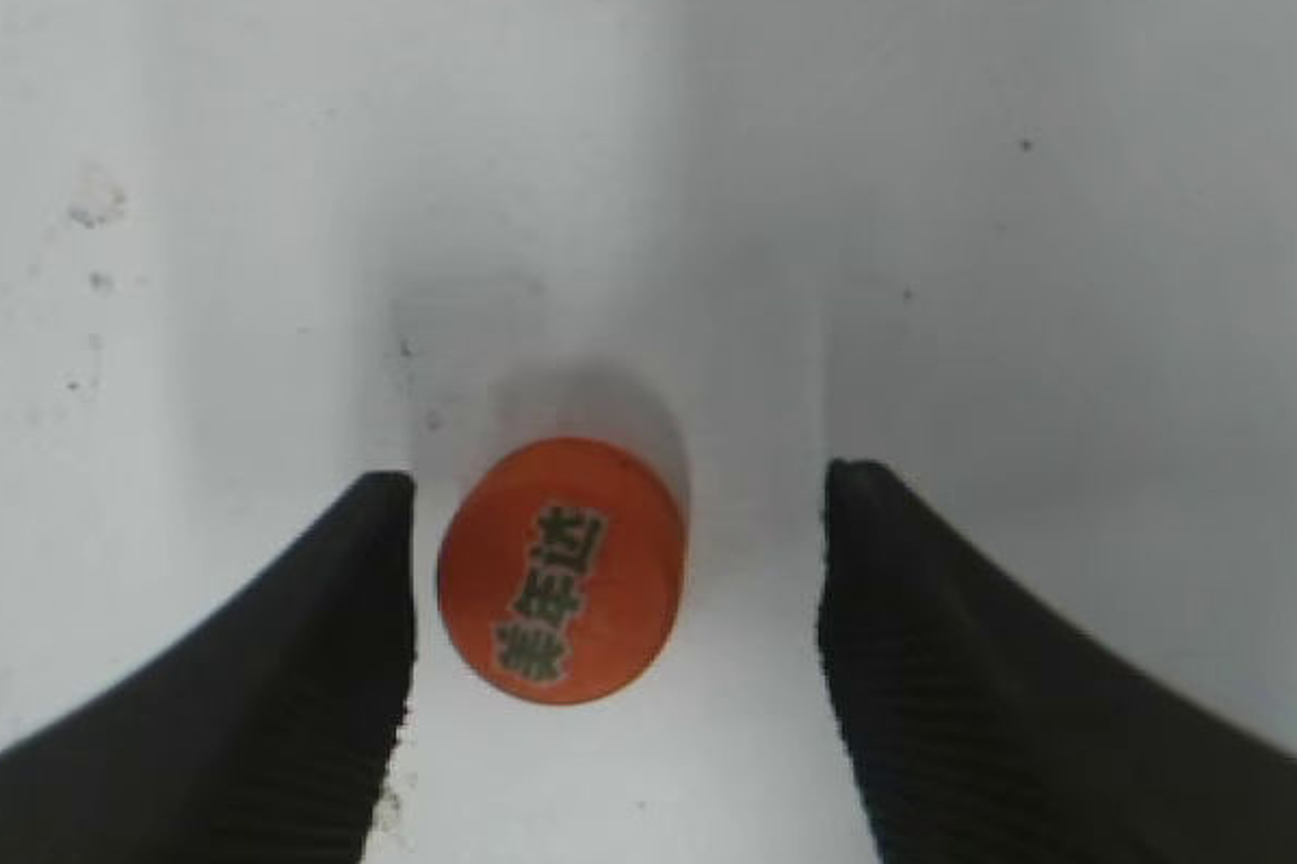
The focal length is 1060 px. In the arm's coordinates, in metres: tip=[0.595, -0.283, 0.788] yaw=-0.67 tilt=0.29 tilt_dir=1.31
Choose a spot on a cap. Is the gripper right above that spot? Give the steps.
Cap: at (561, 596)
Going straight down, the gripper lands at: (620, 551)
Error right in the picture: about -0.006 m
Error up in the picture: about -0.005 m
Picture right, in the arm's axes = (cos(yaw), sin(yaw)) = (cos(-0.67), sin(-0.67)) = (0.784, -0.621)
Picture up, in the arm's axes = (-sin(yaw), cos(yaw)) = (0.621, 0.784)
Move = error right * picture right + error up * picture up = -0.006 * (0.784, -0.621) + (-0.005) * (0.621, 0.784) = (-0.008, 0.000) m
New position = tip + move = (0.595, -0.283) + (-0.008, 0.000) = (0.587, -0.283) m
Distance to move = sqrt((-0.008)^2 + 0.000^2) = 0.008 m
Lined up (within 0.02 m)? 0.008 < 0.02, so yes
